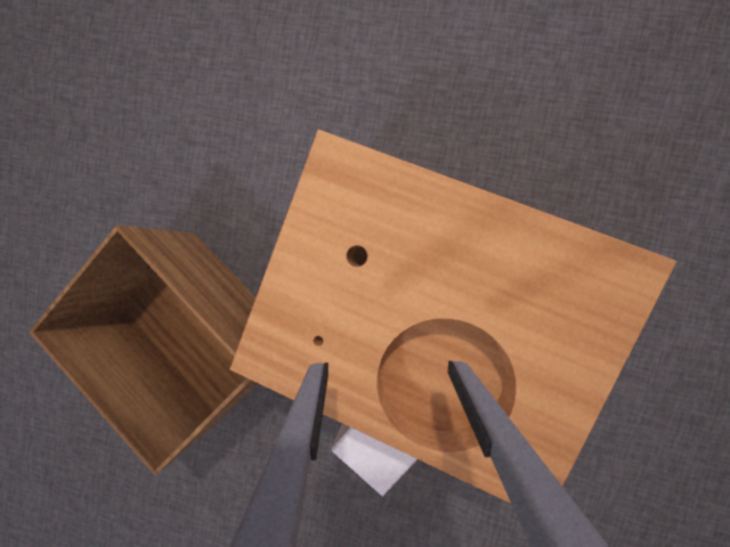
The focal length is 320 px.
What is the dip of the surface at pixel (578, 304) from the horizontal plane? 0 deg
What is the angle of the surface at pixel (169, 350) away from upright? 88 deg
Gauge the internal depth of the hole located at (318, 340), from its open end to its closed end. 0.6 centimetres
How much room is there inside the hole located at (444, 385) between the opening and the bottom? 1.5 centimetres
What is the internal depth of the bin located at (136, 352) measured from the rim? 5.5 centimetres
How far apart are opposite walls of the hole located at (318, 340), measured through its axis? 0.4 centimetres
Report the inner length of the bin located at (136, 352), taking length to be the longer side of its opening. 9.5 centimetres
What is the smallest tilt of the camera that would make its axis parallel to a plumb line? 9 deg
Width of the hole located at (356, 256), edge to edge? 0.8 centimetres
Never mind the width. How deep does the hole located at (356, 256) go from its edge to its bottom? 1.7 centimetres
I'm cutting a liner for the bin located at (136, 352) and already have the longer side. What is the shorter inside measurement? 7.3 centimetres
